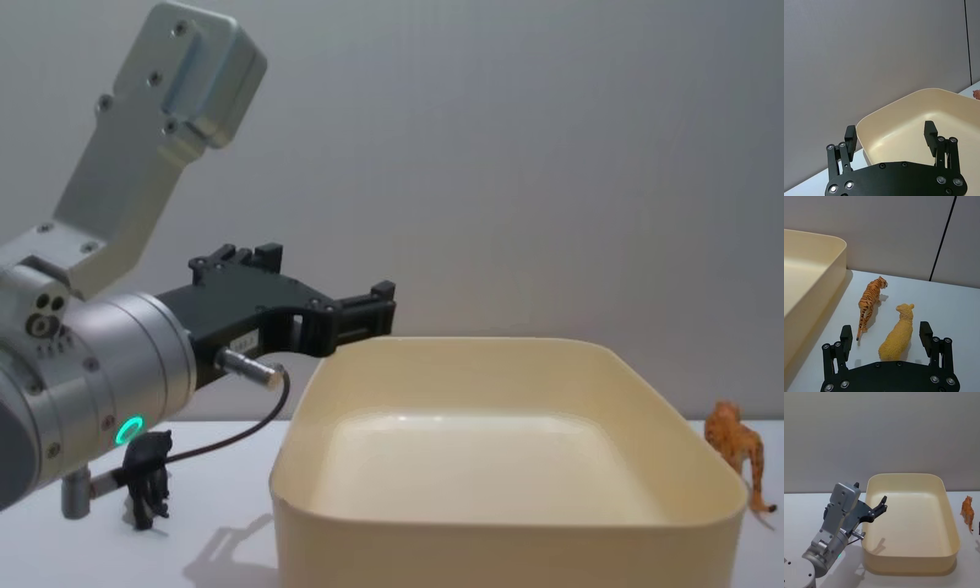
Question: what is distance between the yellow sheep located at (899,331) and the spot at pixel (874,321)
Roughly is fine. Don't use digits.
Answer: Ninety-five millimetres

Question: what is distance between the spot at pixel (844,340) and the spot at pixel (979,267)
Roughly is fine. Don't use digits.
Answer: Three hundred sixty-five millimetres

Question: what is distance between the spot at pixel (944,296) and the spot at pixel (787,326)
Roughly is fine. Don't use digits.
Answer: Three hundred ten millimetres

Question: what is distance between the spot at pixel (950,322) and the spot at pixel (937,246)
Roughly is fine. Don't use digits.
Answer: One hundred seventy millimetres

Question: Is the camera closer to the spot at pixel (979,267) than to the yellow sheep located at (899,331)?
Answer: No

